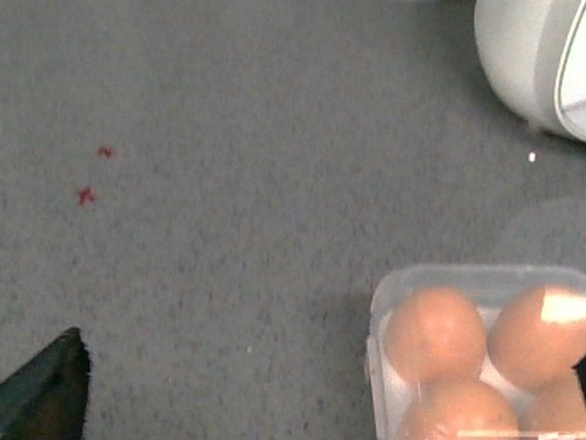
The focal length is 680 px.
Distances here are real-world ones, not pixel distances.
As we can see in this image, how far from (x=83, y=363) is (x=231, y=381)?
22.2 cm

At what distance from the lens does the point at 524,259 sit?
396 mm

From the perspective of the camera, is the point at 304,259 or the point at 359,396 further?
the point at 304,259

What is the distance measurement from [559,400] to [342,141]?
263 mm

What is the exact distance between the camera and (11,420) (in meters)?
0.076

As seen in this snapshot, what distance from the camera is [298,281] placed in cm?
36.7

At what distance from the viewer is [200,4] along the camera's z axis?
654 mm

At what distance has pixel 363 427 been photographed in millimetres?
300

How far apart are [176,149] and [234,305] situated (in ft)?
0.483

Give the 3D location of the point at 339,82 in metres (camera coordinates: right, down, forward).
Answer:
(0.037, -0.111, 0.545)

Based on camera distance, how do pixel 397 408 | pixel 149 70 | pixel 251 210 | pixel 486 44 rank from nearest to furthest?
pixel 397 408
pixel 251 210
pixel 486 44
pixel 149 70

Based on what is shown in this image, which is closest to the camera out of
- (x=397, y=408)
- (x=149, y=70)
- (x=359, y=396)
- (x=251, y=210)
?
(x=397, y=408)

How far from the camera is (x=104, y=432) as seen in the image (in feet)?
0.945

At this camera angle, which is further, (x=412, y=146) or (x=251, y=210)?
(x=412, y=146)

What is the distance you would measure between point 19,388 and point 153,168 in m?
0.364

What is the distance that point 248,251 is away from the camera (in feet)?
1.256

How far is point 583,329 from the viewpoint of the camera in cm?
27.5

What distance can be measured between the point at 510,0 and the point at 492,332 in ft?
0.908

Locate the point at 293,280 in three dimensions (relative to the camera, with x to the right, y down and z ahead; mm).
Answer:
(0, 33, 368)

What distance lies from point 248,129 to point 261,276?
0.150 m

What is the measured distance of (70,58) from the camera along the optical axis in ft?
1.797

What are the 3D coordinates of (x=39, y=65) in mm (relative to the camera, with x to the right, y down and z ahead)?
(-204, -125, 537)
